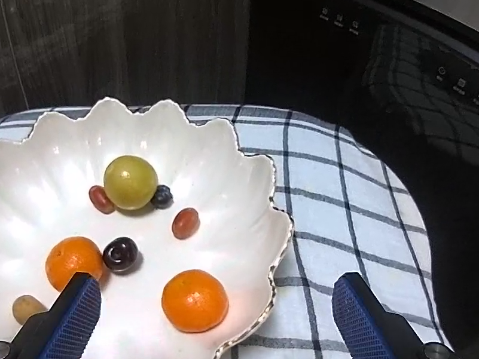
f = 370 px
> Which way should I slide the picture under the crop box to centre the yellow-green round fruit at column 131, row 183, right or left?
Right.
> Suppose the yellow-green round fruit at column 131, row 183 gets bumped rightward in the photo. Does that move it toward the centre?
Yes.
